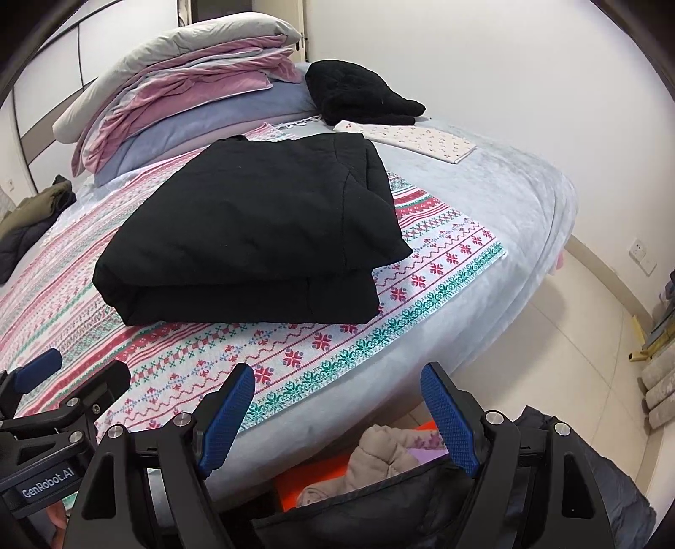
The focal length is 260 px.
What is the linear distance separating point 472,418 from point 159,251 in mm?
234

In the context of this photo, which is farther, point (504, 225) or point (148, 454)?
point (504, 225)

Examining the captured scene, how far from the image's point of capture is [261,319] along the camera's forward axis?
0.220 metres

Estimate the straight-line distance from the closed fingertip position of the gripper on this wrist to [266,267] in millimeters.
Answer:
95

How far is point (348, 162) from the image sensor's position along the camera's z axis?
0.260 metres

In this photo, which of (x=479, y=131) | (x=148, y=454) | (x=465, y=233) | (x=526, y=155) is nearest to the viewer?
(x=148, y=454)

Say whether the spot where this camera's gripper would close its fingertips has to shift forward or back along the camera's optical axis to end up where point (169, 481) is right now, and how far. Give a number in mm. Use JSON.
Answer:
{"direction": "back", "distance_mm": 85}

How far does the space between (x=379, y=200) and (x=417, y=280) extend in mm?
112

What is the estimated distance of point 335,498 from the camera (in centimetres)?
13.7

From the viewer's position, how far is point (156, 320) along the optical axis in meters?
0.219

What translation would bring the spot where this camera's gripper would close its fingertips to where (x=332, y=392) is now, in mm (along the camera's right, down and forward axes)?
(-6, 46, 77)

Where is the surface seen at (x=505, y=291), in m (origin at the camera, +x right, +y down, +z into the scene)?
(0.234, -0.004, 0.311)

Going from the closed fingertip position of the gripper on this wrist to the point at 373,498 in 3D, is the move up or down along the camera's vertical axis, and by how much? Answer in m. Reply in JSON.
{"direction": "down", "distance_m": 0.104}

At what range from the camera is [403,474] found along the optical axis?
149 mm

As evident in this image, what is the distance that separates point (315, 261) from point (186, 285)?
12.0cm

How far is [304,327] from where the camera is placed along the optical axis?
0.759ft

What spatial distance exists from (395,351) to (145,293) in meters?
0.252

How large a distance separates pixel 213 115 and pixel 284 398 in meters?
0.834

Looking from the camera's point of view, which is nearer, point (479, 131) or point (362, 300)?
point (362, 300)

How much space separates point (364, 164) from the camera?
26.4cm

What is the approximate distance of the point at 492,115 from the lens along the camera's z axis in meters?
0.597

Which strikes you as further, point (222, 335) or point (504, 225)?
point (504, 225)

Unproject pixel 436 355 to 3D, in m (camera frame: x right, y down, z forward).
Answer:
(0.104, 0.066, 0.257)

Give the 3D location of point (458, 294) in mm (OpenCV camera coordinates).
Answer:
(132, 0, 265)

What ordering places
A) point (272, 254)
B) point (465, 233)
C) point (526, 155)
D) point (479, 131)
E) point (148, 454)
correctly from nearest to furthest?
1. point (148, 454)
2. point (272, 254)
3. point (465, 233)
4. point (526, 155)
5. point (479, 131)

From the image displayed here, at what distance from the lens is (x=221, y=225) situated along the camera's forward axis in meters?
0.184

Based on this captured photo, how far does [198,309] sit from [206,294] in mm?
17
